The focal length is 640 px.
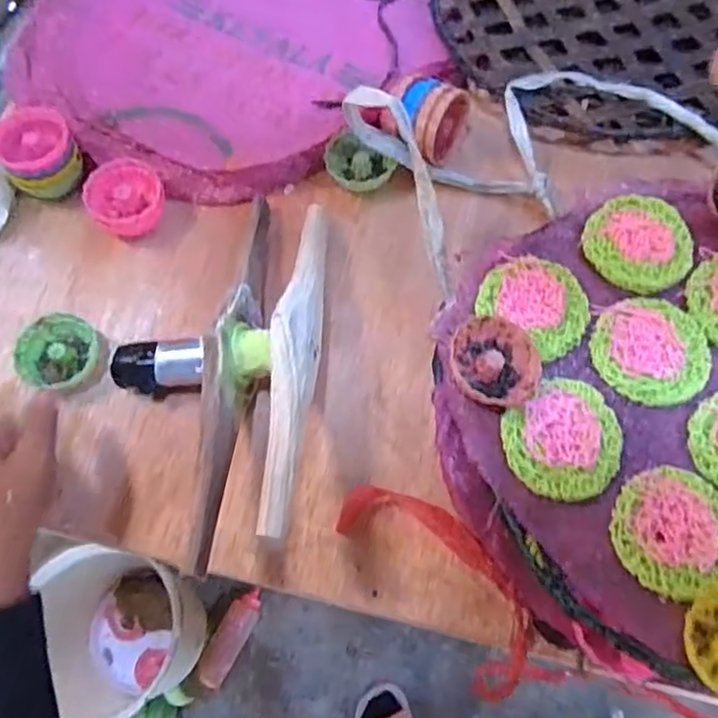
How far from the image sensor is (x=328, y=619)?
1.272 m

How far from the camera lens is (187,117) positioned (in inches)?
22.43

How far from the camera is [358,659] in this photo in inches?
48.74

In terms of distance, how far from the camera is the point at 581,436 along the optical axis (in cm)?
42.2

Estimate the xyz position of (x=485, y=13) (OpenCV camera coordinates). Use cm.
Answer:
(11.9, -32.6, 60.8)

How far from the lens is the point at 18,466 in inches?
15.73

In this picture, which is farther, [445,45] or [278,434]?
[445,45]

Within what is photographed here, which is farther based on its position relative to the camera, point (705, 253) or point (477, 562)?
point (705, 253)

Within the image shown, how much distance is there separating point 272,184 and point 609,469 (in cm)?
35.8

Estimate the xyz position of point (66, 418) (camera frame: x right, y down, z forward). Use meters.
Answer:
(-0.223, 0.045, 0.490)

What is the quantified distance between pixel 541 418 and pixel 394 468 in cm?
11.1

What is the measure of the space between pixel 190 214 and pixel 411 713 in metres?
1.054

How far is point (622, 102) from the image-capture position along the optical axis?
55.0 cm

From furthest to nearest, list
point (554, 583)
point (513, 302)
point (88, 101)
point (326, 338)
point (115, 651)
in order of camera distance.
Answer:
point (115, 651), point (88, 101), point (326, 338), point (513, 302), point (554, 583)

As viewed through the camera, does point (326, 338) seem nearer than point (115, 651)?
Yes

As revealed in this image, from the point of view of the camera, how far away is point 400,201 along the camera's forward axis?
561 mm

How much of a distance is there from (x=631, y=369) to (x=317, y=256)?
0.799 ft

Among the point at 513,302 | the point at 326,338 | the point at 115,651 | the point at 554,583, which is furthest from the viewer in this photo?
the point at 115,651

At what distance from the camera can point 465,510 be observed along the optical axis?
1.439 ft

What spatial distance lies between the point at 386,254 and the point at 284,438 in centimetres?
20.4

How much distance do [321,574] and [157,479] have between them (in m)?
0.137

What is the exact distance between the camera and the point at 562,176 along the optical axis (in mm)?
558

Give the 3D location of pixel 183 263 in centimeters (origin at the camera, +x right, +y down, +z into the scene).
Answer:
(-14.9, -8.1, 54.7)
